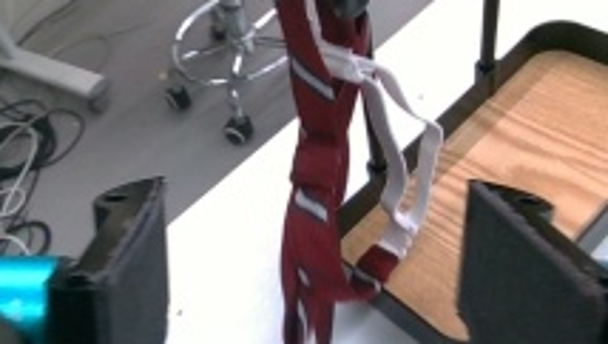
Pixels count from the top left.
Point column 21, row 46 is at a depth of 1787 mm.
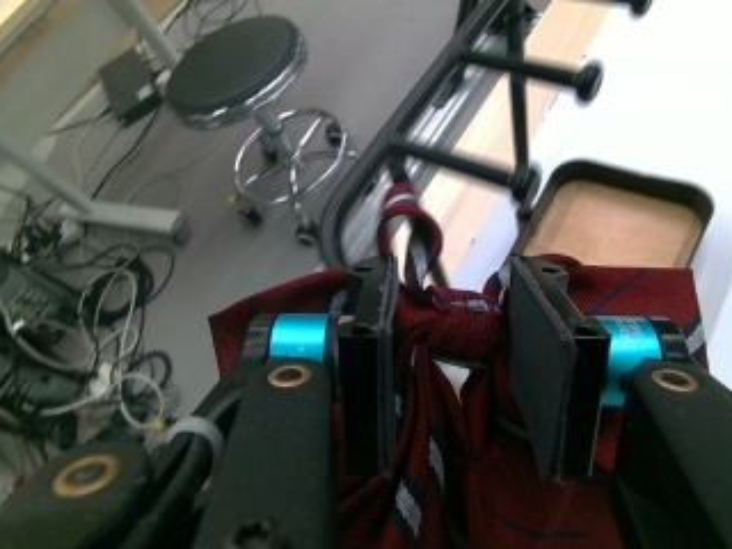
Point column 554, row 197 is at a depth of 338 mm.
